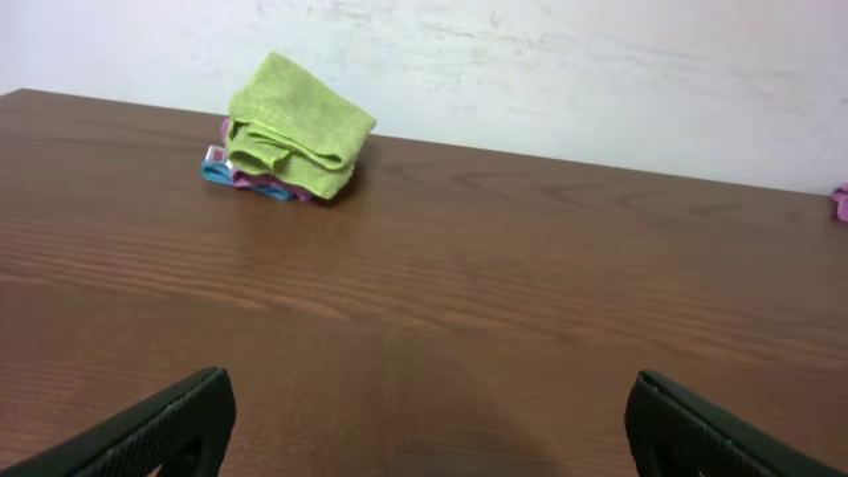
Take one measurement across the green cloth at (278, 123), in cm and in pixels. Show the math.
True size ≈ 13.4 cm
Edges: (234, 94), (351, 172)
Size in pixels = √((351 − 234)² + (172 − 94)²) = 141 px
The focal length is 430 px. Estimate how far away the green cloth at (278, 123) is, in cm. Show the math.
Distance from the camera = focal length × true size ÷ size in pixels = 430 × 13.4 ÷ 141 = 40.9 cm
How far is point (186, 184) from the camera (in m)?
0.443
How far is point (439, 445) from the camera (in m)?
0.252
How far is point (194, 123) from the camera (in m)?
0.562
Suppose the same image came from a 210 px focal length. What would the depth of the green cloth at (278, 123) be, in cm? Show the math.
Distance from the camera = focal length × true size ÷ size in pixels = 210 × 13.4 ÷ 141 = 20.0 cm
